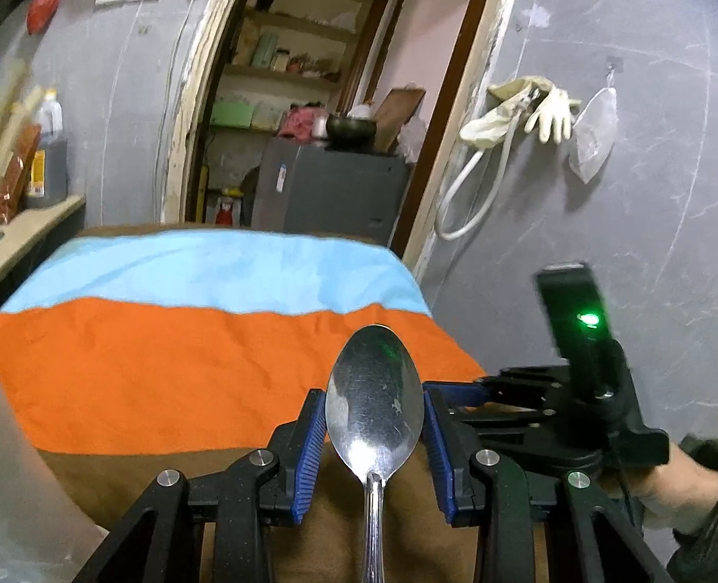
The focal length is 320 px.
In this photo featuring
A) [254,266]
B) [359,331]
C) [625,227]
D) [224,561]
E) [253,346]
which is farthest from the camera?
[625,227]

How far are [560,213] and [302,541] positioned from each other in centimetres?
82.1

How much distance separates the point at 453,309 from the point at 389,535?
920mm

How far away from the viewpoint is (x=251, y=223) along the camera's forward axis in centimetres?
151.8

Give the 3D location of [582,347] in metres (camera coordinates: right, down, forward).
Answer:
(0.099, 0.023, 0.113)

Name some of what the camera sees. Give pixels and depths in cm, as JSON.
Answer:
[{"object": "large silver spoon", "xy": [376, 408], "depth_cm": 10.8}, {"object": "light blue cloth", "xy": [215, 274], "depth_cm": 30.9}]

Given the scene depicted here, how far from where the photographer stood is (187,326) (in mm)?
238

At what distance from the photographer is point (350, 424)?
10.6 centimetres

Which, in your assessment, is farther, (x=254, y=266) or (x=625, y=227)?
(x=625, y=227)

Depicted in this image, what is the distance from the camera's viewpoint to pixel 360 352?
12.3 cm

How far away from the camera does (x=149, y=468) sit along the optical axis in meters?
0.125

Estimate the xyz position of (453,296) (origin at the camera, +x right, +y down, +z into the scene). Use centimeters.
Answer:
(30.7, 1.3, 100.0)

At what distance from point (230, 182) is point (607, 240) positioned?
1.875 metres

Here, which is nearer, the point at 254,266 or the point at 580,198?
the point at 254,266

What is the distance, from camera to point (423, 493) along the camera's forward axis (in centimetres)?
15.7

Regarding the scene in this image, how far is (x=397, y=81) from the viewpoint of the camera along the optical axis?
138.4 cm

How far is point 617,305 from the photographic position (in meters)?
0.518

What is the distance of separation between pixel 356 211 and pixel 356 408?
1168 millimetres
